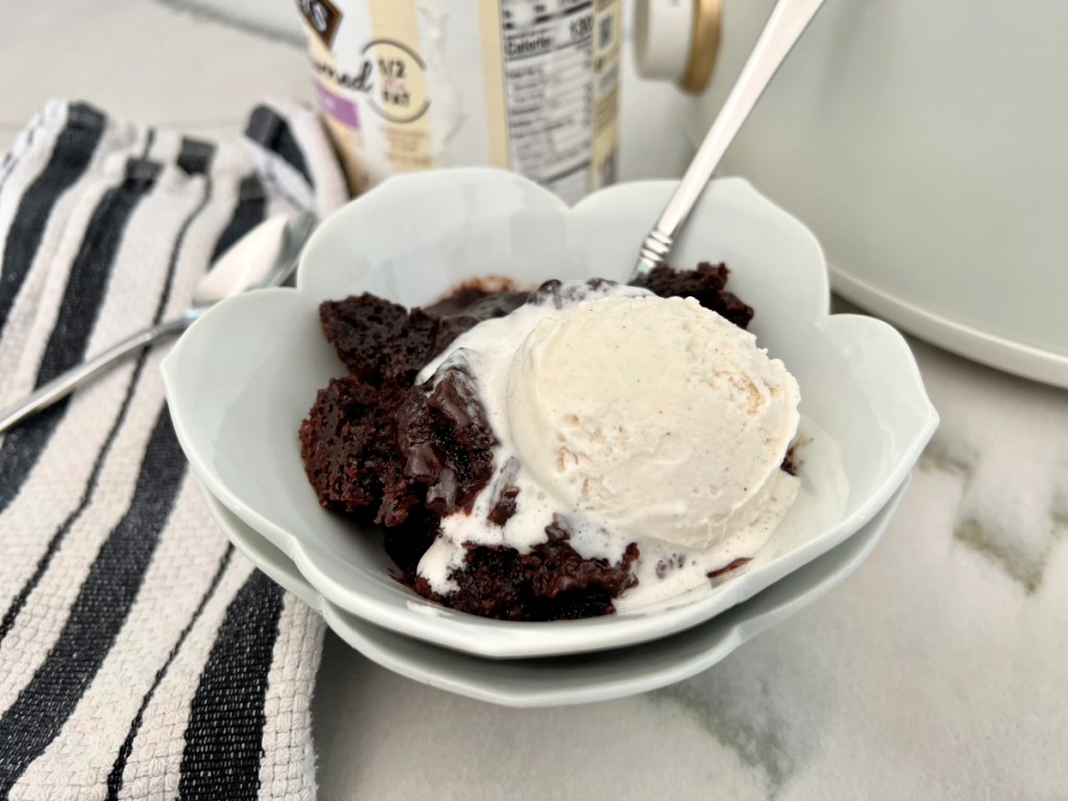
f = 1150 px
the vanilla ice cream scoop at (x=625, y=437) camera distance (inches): 8.2
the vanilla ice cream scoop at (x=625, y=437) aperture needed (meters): 0.058
